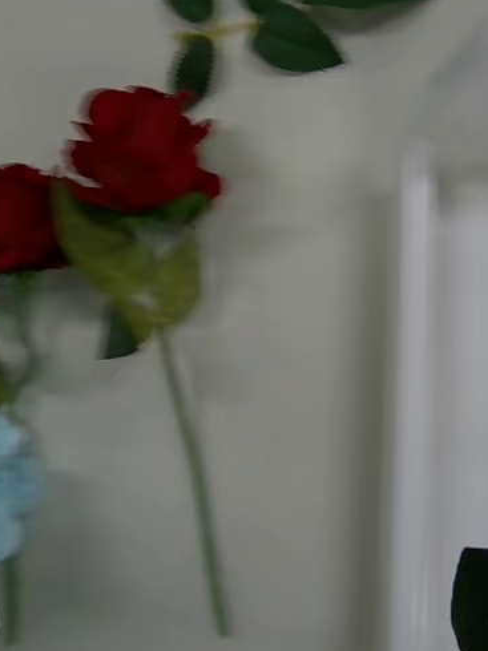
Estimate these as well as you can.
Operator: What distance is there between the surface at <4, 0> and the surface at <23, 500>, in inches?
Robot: About 13 in.
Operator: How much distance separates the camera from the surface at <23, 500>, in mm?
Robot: That's 309 mm.
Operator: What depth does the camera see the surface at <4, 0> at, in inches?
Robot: Depth: 14 in.
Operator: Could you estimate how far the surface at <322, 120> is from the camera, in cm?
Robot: 30 cm, roughly.
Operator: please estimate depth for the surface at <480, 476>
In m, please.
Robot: Maybe 0.27 m.
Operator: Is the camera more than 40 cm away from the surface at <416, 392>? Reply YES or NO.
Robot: NO
